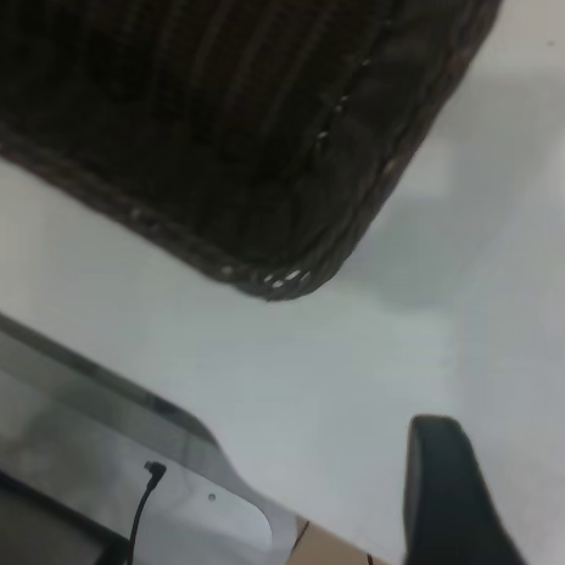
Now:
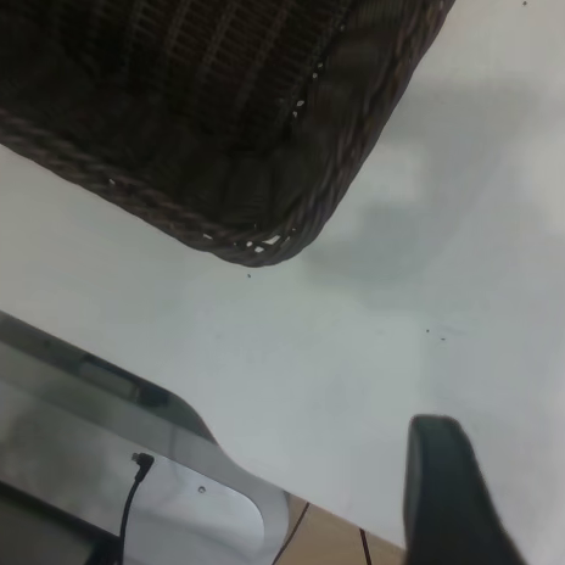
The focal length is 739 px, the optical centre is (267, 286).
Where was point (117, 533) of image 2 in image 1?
[127, 537]
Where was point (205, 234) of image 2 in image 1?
[224, 267]
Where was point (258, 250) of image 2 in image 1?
[277, 284]
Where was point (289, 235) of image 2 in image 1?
[308, 271]
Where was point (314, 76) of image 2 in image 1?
[338, 108]
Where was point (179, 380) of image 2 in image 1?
[193, 399]
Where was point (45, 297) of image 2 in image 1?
[65, 313]
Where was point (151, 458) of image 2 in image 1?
[163, 467]
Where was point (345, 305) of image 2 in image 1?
[360, 333]
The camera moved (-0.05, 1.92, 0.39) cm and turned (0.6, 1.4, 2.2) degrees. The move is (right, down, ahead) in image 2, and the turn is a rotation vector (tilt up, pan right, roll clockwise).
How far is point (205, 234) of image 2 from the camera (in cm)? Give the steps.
Match in image 1: (224, 267)
Lens distortion: small
Without the rotation = (224, 267) rotated by (-0.6, -1.4, -2.2) degrees = (205, 277)
Disparity in y = 277 - 234 = 43 px
Pixels from centre = 277 - 286 = -9 px
Depth = (focal length * move down - pixels from centre * move ahead) / disparity = (739 * 1.92 - (-9) * 0.39) / 43 = (1418.88 - (-3.51)) / 43 = 1422.39 / 43 = 33.1 cm
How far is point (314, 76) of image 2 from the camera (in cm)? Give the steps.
Match in image 1: (338, 108)
Lens distortion: small
Without the rotation = (338, 108) rotated by (-0.6, -1.4, -2.2) degrees = (313, 114)
Disparity in y = 114 - 76 = 38 px
Pixels from centre = 114 - 286 = -172 px
Depth = (focal length * move down - pixels from centre * move ahead) / disparity = (739 * 1.92 - (-172) * 0.39) / 38 = (1418.88 - (-67.08)) / 38 = 1485.96 / 38 = 39.1 cm
